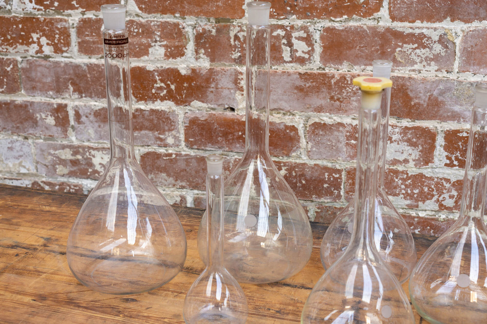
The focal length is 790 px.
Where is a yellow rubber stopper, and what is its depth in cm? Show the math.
Pixel: (372, 83)
Edge pixels: (353, 81), (392, 84)
Apparent size = sqrt((392 - 353)^2 + (84 - 81)^2) = 39 px
Real size: about 4.4 cm
Depth = focal length * real size / apparent size = 790 * 4.4 / 39 = 89.1 cm
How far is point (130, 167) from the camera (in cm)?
112.4
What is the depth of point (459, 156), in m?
1.287
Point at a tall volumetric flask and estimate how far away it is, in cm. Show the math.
Pixel: (124, 197)
Edge pixels: (115, 4), (128, 292)
Apparent size = sqrt((128 - 115)^2 + (292 - 4)^2) = 288 px
Real size: about 40.6 cm
Depth = focal length * real size / apparent size = 790 * 40.6 / 288 = 111.4 cm
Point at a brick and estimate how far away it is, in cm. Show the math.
Pixel: (388, 46)
Edge pixels: (322, 43), (454, 50)
Apparent size = sqrt((454 - 322)^2 + (50 - 43)^2) = 132 px
Real size: about 21.0 cm
Depth = focal length * real size / apparent size = 790 * 21.0 / 132 = 125.7 cm
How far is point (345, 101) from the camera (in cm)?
130.4
